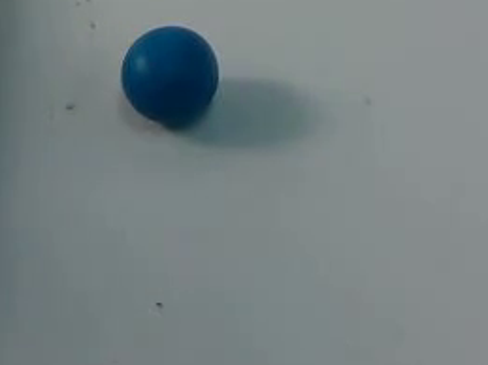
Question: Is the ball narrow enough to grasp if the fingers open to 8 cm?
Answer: Yes.

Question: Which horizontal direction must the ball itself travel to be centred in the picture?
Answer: right

